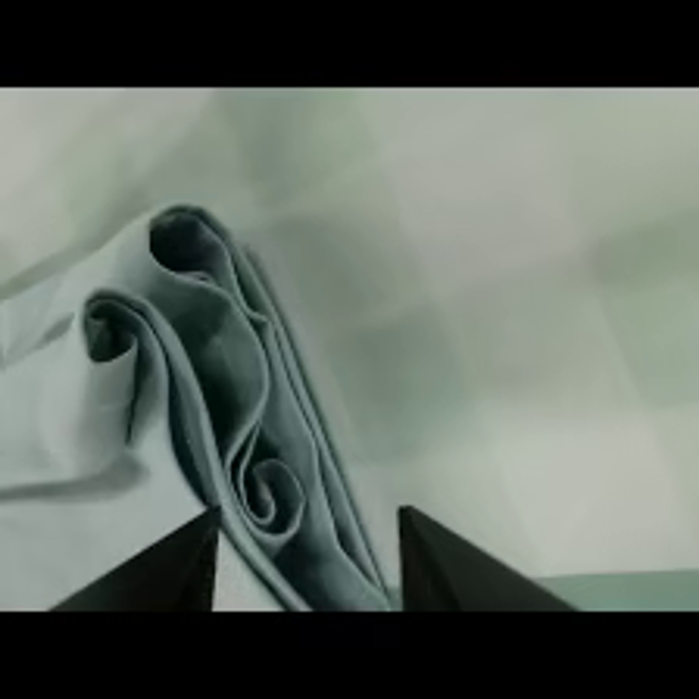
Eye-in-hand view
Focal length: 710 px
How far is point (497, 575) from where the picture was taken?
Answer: About 14.7 centimetres.
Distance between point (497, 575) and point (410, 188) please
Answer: Around 10.5 centimetres.
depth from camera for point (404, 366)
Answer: 21.6 centimetres.
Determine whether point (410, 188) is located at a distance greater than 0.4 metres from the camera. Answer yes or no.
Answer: no
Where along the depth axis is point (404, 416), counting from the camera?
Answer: Roughly 22.2 centimetres.
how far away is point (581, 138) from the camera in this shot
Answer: The depth is 16.7 centimetres.
